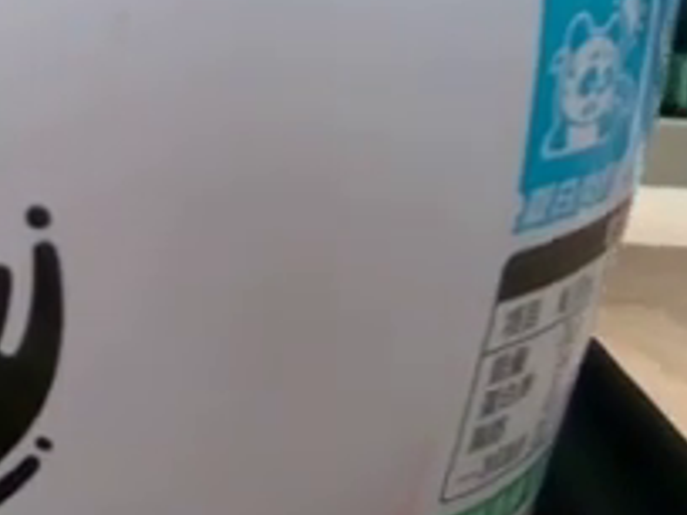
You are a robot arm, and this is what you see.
range to the bottle located at x=166, y=196 - 2.4 inches.
the point at x=1, y=260 camera range - 2.4 inches.
range to the point at x=197, y=190 - 2.4 inches.
